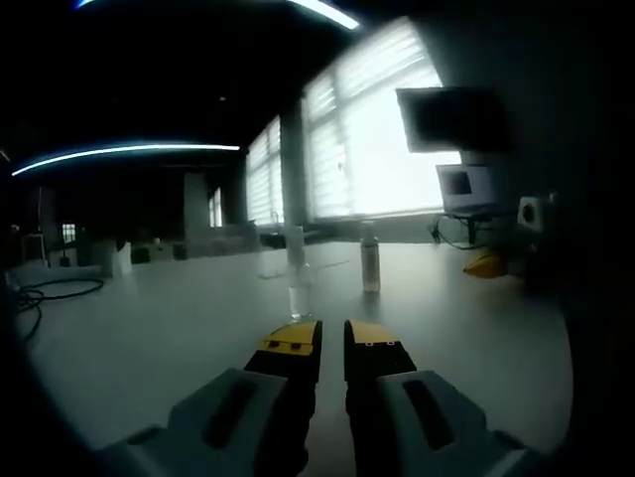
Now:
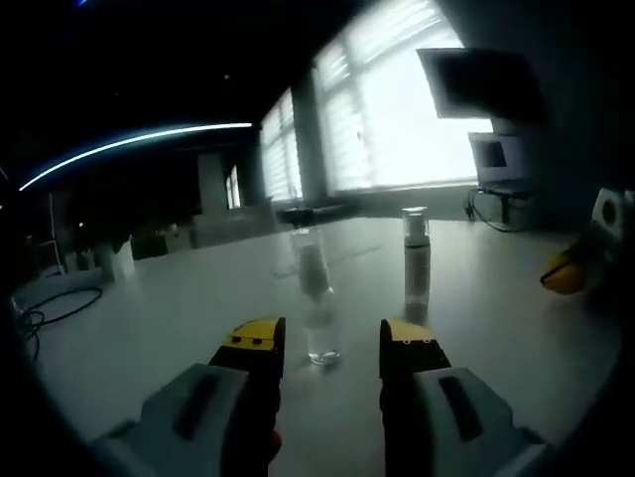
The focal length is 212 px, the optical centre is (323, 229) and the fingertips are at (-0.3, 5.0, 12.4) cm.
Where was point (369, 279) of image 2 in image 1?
[338, 285]
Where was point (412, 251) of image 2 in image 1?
[366, 250]
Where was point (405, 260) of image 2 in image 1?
[361, 258]
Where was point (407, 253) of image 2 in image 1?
[363, 252]
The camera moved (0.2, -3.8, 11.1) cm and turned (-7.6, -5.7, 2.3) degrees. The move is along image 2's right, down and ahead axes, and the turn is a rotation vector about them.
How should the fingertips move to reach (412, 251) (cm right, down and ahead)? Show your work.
Match in image 1: (366, 250)
Lens distortion: small
Corrected for the turn = (366, 250) rotated by (7.6, 5.7, -2.3) degrees = (389, 220)
Parallax in y = 220 - 251 = -31 px
Pixels from centre = 220 - 229 = -9 px
Depth = (focal length * move down - pixels from centre * move ahead) / parallax = (212 * (-3.8) - (-9) * 11.1) / (-31) = (-805.6 - (-99.9)) / (-31) = -705.7 / (-31) = 22.8 cm
Right of the camera ~ 10.2 cm
Down from the camera ~ 2.6 cm
Offset = (right, down, depth) - fingertips = (10.2, 2.6, 22.8) - (-0.3, 5.0, 12.4) = (10.5, -2.4, 10.4) cm
Is that point where the fingertips would close? no
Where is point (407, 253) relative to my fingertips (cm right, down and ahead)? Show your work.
Match in image 1: (363, 252)
Lens distortion: small
Corrected for the turn = (363, 252) rotated by (7.6, 5.7, -2.3) degrees = (385, 222)
Parallax in y = 222 - 253 = -31 px
Pixels from centre = 222 - 229 = -7 px
Depth = (focal length * move down - pixels from centre * move ahead) / parallax = (212 * (-3.8) - (-7) * 11.1) / (-31) = (-805.6 - (-77.7)) / (-31) = -727.9 / (-31) = 23.5 cm
Right of the camera ~ 9.8 cm
Down from the camera ~ 2.8 cm
Offset = (right, down, depth) - fingertips = (9.8, 2.8, 23.5) - (-0.3, 5.0, 12.4) = (10.1, -2.2, 11.1) cm
Is that point where the fingertips would close? no
